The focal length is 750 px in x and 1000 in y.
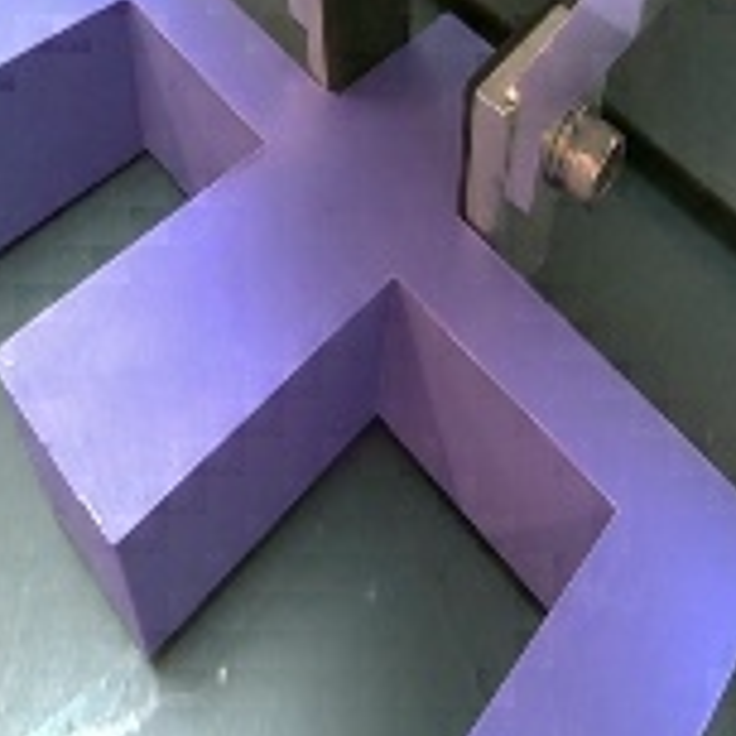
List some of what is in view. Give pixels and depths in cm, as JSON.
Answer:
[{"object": "central post", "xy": [291, 329], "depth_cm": 11.9}]

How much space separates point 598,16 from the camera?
10.6 cm

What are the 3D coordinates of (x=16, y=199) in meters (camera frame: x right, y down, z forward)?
(-0.070, -0.025, 0.151)

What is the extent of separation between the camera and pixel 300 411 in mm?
122

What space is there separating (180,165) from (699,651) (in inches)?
4.80

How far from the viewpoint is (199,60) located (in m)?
0.142

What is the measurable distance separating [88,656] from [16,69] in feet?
0.260

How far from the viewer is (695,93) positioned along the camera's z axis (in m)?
0.166

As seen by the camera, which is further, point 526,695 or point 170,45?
point 170,45

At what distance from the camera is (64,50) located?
0.142 metres

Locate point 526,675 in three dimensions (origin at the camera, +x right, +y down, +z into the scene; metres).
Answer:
(0.020, 0.030, 0.096)

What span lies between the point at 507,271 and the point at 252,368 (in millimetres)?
45

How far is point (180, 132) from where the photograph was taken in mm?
156

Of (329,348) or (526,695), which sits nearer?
(526,695)

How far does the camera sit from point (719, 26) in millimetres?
163

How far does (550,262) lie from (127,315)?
0.305 ft

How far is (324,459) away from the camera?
0.444 ft

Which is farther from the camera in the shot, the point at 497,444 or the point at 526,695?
the point at 497,444
